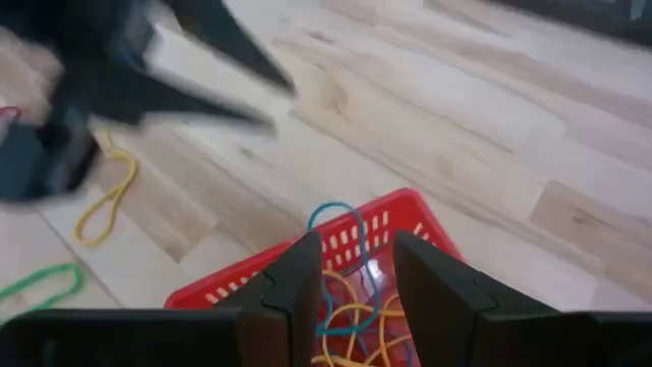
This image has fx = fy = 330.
In 3D, how far are the fingertips from the small red square plastic bin at pixel (397, 212)? 96 millimetres.
